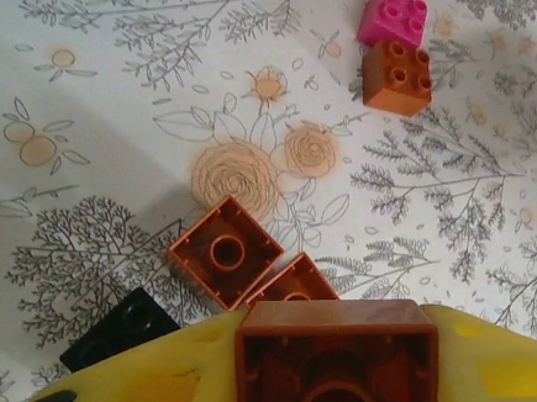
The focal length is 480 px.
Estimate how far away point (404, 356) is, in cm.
7.9
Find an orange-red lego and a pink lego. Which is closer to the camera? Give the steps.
Orange-red lego: at (338, 374), depth ≈ 7.6 cm
Pink lego: at (394, 15), depth ≈ 26.6 cm
Comparison: 7.6 < 26.6
Answer: orange-red lego
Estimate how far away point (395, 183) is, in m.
0.251
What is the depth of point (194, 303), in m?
0.188
